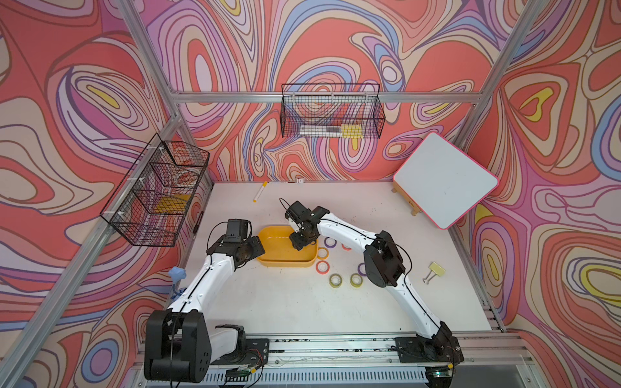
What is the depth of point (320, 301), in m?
0.849
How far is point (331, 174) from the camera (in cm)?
123.8
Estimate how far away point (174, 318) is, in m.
0.432
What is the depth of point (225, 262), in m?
0.564
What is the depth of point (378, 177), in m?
1.254
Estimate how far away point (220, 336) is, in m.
0.570
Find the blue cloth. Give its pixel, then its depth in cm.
(177, 274), 67.0 cm
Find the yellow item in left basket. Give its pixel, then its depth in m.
(172, 203), 0.725 m
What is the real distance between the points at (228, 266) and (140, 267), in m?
0.420
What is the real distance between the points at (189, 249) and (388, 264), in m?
0.847
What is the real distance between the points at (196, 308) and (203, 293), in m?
0.037
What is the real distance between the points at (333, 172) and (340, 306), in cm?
65.8
